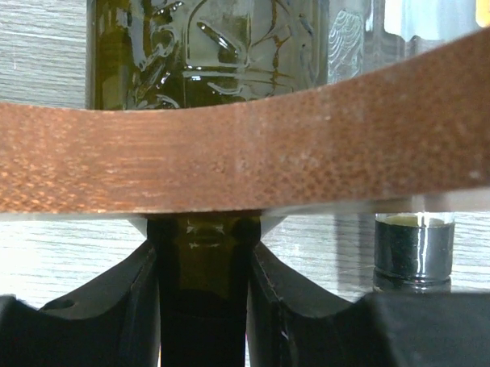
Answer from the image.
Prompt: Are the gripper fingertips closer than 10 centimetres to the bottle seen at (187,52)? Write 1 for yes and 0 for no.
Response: 1

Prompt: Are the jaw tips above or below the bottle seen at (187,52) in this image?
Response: below

